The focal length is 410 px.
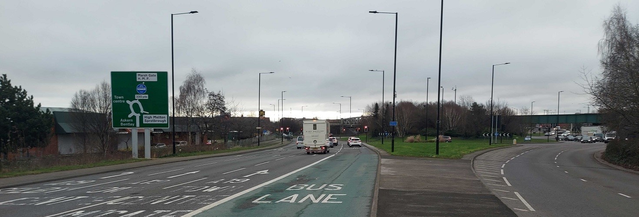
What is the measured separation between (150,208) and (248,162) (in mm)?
16821

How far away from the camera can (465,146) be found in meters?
45.5

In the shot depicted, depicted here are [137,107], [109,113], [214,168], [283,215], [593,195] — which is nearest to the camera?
[283,215]

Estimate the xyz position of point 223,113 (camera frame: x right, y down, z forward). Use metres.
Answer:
(-12.89, 0.73, 55.53)

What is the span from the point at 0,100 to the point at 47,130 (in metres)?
4.33

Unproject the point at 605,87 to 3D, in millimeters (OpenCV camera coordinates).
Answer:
(18050, -1329, 26031)

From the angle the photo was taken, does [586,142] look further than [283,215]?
Yes

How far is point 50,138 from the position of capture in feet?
132

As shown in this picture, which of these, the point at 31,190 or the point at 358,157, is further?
the point at 358,157

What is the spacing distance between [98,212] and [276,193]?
467 cm

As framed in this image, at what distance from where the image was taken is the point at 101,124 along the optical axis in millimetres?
44062

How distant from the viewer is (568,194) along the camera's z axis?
13.2m

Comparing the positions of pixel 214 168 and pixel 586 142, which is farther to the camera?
pixel 586 142

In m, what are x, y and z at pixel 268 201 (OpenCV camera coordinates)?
(-1.32, 2.42, 10.75)

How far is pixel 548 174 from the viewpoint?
2075 centimetres

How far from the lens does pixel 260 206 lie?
988cm

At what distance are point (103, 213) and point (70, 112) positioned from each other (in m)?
41.2

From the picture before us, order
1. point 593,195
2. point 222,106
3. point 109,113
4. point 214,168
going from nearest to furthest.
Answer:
point 593,195 < point 214,168 < point 109,113 < point 222,106

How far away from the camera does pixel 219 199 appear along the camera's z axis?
36.0 feet

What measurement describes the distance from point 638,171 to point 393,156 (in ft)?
47.6

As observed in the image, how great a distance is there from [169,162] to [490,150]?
3043 centimetres

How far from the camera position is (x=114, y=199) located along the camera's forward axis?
36.7 feet

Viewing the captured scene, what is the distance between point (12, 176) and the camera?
652 inches
